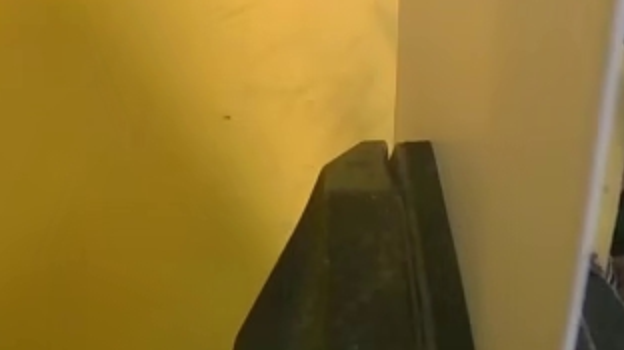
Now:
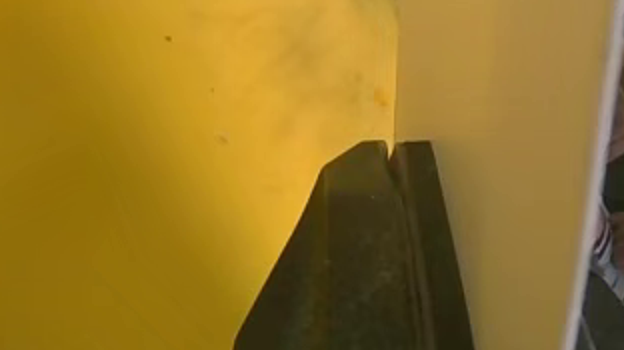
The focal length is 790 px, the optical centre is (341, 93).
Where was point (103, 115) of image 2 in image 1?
[166, 208]
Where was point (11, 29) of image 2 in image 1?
[72, 118]
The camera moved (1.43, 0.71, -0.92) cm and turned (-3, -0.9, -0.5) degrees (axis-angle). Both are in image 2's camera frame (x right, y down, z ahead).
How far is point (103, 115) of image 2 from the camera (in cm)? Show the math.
Match in image 1: (166, 208)
Lens distortion: small
With the camera's turn undone = (166, 208) rotated by (3, 0.9, 0.5) degrees = (179, 164)
Parallax in x = 179 - 103 = 76 px
Pixels from centre = 179 - 341 = -162 px
Depth = (focal length · move right - pixels from centre · move ahead) / parallax = (790 · 1.43 - (-162) · (-0.92)) / 76 = (1129.7 - 149.04) / 76 = 980.66 / 76 = 12.9 cm
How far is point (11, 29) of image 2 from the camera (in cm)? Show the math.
Match in image 1: (72, 118)
Lens distortion: small
With the camera's turn undone = (72, 118) rotated by (3, 0.9, 0.5) degrees = (86, 74)
Parallax in x = 86 - 11 = 75 px
Pixels from centre = 86 - 341 = -255 px
Depth = (focal length · move right - pixels from centre · move ahead) / parallax = (790 · 1.43 - (-255) · (-0.92)) / 75 = (1129.7 - 234.6) / 75 = 895.1 / 75 = 11.9 cm
